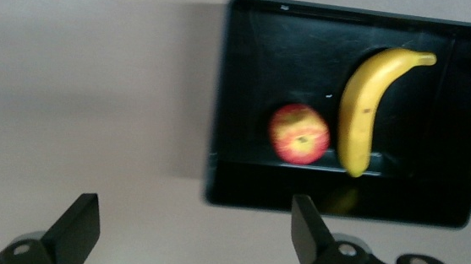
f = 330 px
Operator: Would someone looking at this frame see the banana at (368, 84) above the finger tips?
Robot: Yep.
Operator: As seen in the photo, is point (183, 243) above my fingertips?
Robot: Nope.
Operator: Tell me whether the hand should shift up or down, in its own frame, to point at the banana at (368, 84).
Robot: Up.
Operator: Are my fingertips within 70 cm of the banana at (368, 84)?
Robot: Yep.
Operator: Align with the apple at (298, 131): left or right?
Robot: Right.
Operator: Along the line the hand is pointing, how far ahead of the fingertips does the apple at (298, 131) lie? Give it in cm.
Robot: 22.8 cm.
